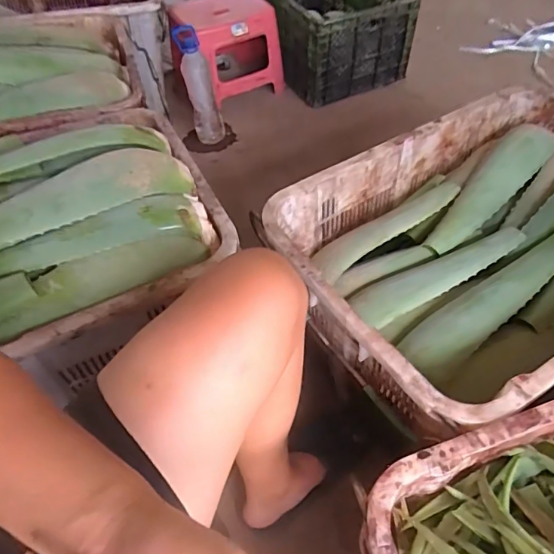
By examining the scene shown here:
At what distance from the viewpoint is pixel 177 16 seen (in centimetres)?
157.8

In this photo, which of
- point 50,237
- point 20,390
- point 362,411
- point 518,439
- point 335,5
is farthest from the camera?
point 335,5

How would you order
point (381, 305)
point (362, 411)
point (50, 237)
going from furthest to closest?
point (362, 411) > point (381, 305) > point (50, 237)

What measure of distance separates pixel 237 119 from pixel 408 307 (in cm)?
108.9

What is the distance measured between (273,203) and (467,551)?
533mm

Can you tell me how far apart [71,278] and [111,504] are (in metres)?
0.467

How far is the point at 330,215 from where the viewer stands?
2.930ft

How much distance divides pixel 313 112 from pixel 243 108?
0.776 ft

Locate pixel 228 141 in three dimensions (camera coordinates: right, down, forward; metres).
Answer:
(-0.153, -0.425, 1.517)

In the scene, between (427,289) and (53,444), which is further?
(427,289)

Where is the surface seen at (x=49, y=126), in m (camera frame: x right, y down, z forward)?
(-0.434, -0.288, 0.935)

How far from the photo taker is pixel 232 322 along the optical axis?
0.445 meters

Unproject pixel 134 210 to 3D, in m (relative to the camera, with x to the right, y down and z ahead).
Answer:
(-0.205, -0.095, 0.698)

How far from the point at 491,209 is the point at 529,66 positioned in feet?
4.464

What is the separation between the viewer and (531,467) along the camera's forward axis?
550 mm

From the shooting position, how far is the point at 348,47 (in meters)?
1.568

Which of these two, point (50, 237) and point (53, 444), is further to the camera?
point (50, 237)

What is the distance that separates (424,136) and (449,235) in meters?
0.196

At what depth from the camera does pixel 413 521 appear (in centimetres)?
51.1

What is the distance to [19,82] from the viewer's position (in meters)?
1.012

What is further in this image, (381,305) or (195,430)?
(381,305)

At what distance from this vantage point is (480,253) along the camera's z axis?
828 mm

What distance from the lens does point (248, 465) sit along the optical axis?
651 mm
